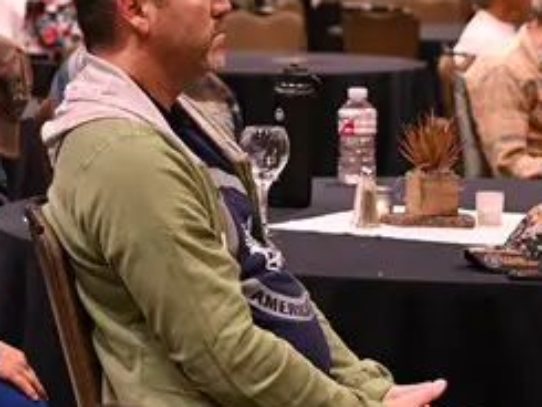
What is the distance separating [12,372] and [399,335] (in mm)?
672

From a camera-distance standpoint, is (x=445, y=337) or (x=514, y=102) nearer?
(x=445, y=337)

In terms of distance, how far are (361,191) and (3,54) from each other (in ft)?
2.74

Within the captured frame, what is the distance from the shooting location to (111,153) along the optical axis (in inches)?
121

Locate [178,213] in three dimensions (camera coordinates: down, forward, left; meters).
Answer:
(0.01, 3.05, 0.12)

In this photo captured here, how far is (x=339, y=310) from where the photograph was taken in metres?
3.86

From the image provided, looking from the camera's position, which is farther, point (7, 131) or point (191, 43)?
point (7, 131)

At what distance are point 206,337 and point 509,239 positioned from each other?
1110 mm

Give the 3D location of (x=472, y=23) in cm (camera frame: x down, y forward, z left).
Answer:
(-65, 838, -73)

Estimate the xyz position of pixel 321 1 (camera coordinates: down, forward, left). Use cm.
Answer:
(-148, 1681, -37)

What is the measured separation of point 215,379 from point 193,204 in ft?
0.78

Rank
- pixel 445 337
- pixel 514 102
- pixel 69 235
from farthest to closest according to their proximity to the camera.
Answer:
pixel 514 102 > pixel 445 337 > pixel 69 235

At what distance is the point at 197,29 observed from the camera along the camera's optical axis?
3333 millimetres

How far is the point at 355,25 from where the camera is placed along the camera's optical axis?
12.1 meters

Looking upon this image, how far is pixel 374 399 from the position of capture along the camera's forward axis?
3.44m

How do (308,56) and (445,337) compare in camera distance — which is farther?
(308,56)

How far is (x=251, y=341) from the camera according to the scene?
3.09m

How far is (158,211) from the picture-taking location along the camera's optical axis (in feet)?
9.96

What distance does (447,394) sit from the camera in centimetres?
386

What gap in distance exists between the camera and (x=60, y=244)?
3124mm

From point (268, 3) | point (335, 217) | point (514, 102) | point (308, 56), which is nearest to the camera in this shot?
point (335, 217)

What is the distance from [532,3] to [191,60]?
14.3ft

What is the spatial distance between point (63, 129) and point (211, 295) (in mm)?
343
